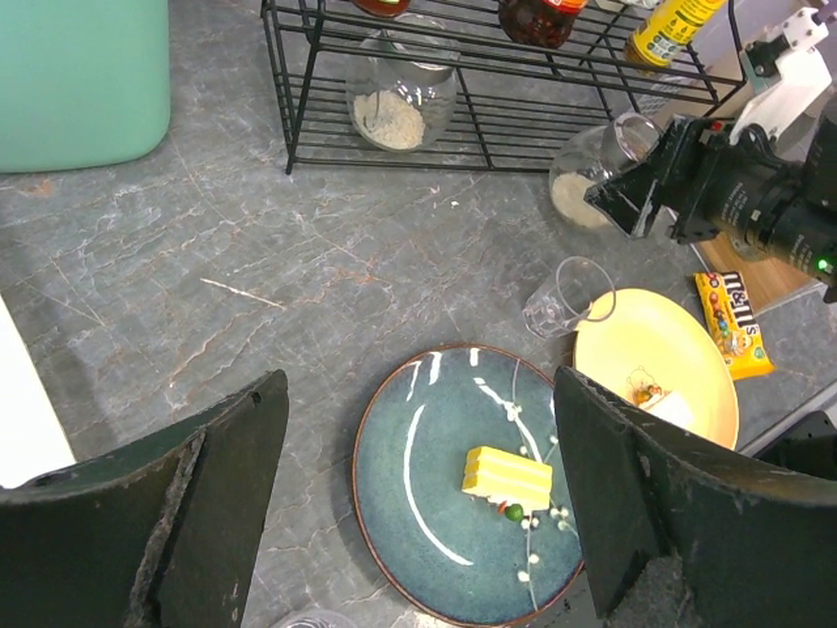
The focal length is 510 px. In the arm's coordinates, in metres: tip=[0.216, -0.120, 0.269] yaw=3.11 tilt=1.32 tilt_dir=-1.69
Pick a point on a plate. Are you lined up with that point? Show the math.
Plate: pixel (442, 546)
Spot straight below the gripper: (301, 484)
Error right in the image ≈ 0.107 m
Error up in the image ≈ -0.042 m
Image right, in the arm's axes = (cos(yaw), sin(yaw)) = (cos(3.11), sin(3.11)) = (-1.000, 0.032)
Image up, in the arm's axes = (-sin(yaw), cos(yaw)) = (-0.032, -1.000)
Move = error right × image right + error up × image up = 0.107 × (-1.000, 0.032) + (-0.042) × (-0.032, -1.000) = (-0.106, 0.045) m
Target = tip + move = (0.216, -0.120) + (-0.106, 0.045) = (0.110, -0.075) m
Distance to move = √((-0.106)² + 0.045²) = 0.115 m
Lined up (within 0.02 m)? 0.115 ≥ 0.02, so no
